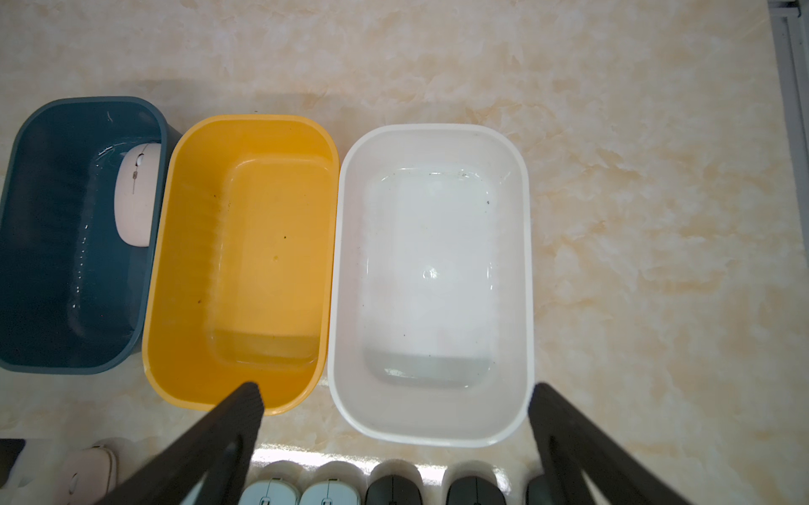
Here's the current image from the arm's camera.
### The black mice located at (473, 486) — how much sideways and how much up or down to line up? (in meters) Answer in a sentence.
In the wrist camera view, aligning the jaws with the black mice located at (473, 486) takes a move of 0.070 metres to the right and 0.211 metres down.

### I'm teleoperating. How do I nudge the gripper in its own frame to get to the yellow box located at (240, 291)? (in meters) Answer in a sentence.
Measured from the fingertips in the gripper frame, the yellow box located at (240, 291) lies 0.171 metres to the left, 0.094 metres down and 0.189 metres forward.

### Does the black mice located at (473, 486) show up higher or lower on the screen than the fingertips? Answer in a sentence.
The black mice located at (473, 486) is lower in the picture.

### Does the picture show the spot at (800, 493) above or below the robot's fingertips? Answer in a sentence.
In the picture, the spot at (800, 493) is below the robot's fingertips.

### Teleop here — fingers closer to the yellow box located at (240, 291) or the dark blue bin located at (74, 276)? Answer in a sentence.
Checking the yellow box against the dark blue bin, the one nearer my gripper is the yellow box.

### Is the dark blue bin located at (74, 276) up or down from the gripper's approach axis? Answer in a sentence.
For pointing at the dark blue bin located at (74, 276), the required vertical shift in the tool frame is down.

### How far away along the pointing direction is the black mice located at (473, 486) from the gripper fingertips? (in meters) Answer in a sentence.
The approach depth from the fingertips to the black mice located at (473, 486) is about 0.075 metres.

